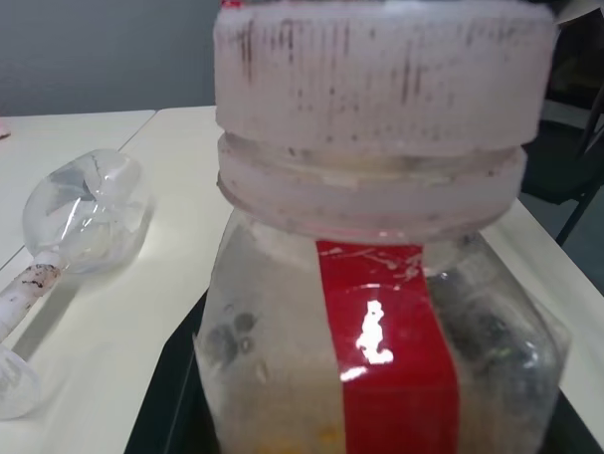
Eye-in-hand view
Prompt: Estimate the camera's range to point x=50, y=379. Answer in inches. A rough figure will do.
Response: 8 inches

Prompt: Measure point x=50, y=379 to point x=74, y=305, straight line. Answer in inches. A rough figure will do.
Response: 2 inches

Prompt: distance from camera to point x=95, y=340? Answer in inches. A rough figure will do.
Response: 9 inches

